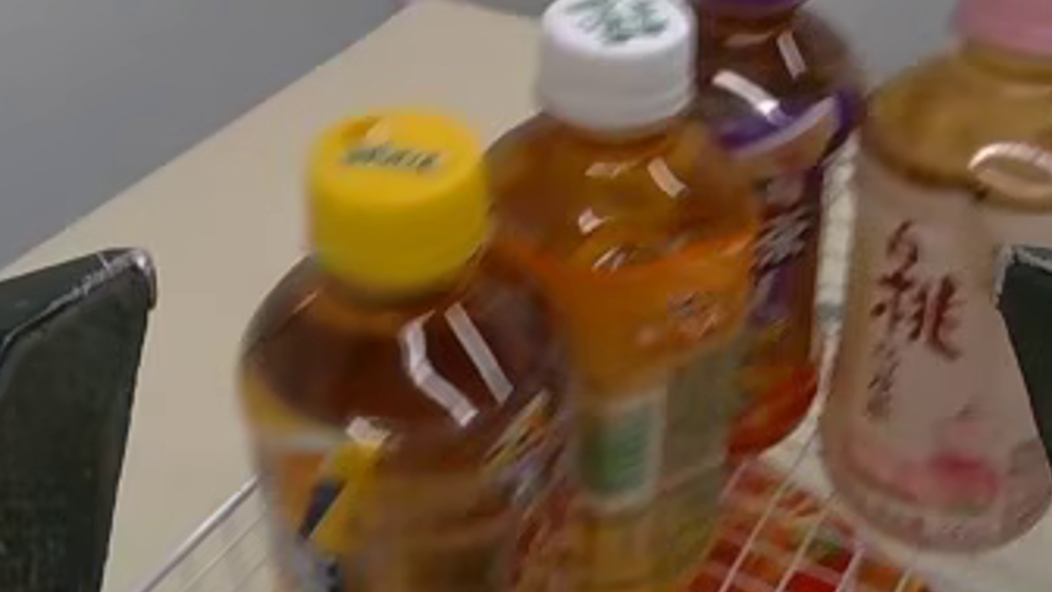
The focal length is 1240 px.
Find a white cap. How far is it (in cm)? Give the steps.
Location: (615, 57)
Edges: (540, 57), (693, 57)
Apparent size = 693 - 540 = 153 px
Actual size ~ 2.9 cm
Distance = focal length * actual size / apparent size = 1240 * 2.9 / 153 = 23.5 cm
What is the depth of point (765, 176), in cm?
28.0
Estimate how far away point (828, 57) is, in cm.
28.4
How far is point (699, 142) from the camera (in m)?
0.252
